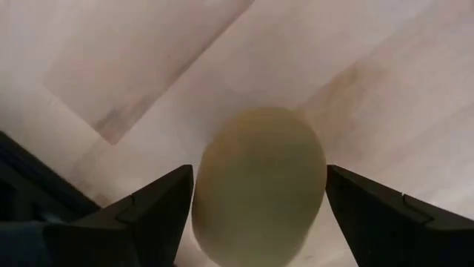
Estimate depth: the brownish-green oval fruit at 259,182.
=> 9.0 cm
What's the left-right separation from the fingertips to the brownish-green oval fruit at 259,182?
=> 0.2 cm left
